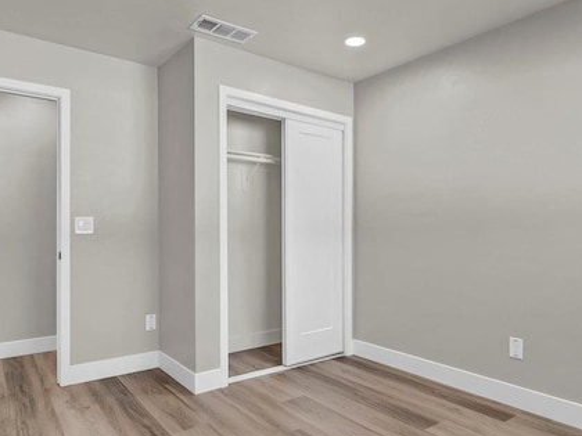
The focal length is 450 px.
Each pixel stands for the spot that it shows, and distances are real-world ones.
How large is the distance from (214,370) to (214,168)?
1.44 m

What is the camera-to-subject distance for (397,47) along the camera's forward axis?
3.28 metres

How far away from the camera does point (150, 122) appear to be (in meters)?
3.62

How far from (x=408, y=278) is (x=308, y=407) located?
1297 mm

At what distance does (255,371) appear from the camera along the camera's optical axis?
11.5 feet

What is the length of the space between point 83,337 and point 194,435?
4.42 feet

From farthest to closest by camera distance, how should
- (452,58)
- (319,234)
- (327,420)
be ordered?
(319,234) → (452,58) → (327,420)

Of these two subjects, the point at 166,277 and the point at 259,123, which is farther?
the point at 259,123

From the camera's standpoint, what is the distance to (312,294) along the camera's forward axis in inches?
149

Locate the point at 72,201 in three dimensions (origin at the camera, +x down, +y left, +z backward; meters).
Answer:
(-0.12, 1.59, -3.24)

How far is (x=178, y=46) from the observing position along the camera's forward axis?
325 centimetres

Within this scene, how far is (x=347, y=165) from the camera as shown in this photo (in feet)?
13.2

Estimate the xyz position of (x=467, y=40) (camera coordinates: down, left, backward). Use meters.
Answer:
(-1.24, -1.23, -3.15)

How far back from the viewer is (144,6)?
8.77ft

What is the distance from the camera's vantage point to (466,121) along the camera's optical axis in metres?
3.17

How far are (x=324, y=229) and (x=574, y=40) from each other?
216 cm

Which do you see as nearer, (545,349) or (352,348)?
(545,349)

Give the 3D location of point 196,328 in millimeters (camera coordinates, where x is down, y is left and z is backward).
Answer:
(769, 659, -3070)

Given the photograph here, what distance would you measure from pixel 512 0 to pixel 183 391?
323cm

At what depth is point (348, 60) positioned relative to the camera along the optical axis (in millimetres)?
3520

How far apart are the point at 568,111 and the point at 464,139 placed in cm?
68

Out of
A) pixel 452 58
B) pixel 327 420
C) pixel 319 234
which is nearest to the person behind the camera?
pixel 327 420

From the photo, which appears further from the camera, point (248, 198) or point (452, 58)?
point (248, 198)
